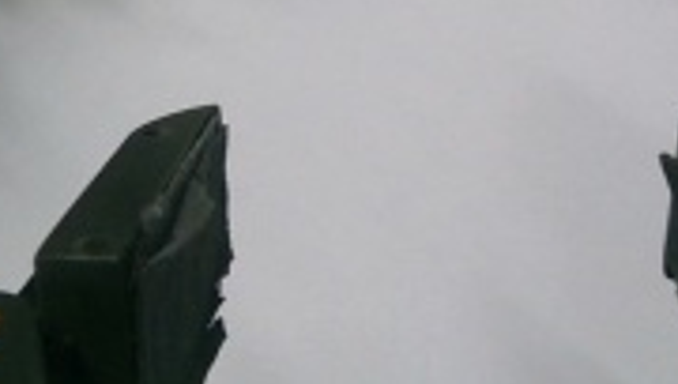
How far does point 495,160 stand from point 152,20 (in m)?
0.163

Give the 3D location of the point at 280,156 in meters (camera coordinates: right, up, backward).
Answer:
(-0.018, 0.011, -0.254)

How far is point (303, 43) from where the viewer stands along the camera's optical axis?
0.892 ft

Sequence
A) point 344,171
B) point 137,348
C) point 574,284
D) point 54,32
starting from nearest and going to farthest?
point 137,348 < point 574,284 < point 344,171 < point 54,32

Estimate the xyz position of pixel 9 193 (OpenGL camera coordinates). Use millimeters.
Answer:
(-121, 0, -308)

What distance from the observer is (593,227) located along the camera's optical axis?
0.642 feet

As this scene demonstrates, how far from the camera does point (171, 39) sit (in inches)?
12.05

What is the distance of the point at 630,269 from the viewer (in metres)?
0.187

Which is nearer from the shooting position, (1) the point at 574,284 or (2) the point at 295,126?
(1) the point at 574,284

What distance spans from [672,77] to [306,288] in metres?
0.111

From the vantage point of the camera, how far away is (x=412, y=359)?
0.667 feet

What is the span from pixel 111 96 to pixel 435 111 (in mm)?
135

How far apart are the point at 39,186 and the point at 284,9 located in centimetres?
11.0

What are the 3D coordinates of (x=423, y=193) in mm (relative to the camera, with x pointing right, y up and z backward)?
(23, 0, -223)

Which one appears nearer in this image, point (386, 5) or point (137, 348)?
point (137, 348)

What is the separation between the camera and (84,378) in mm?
73

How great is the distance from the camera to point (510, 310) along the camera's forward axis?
197 millimetres

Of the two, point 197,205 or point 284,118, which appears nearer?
point 197,205

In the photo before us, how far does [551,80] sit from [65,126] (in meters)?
0.185

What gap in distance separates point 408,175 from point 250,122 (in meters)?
0.064

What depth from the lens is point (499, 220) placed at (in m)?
0.208

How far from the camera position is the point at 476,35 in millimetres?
239

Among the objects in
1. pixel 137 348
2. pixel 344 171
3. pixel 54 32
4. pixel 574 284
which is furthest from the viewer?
pixel 54 32
